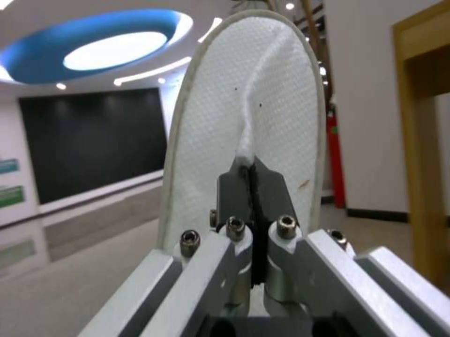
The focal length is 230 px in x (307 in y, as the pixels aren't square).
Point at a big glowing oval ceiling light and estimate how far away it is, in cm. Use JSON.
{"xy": [114, 49], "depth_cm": 500.4}
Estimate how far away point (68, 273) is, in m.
2.051
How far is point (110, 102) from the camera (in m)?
5.792
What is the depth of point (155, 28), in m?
4.788
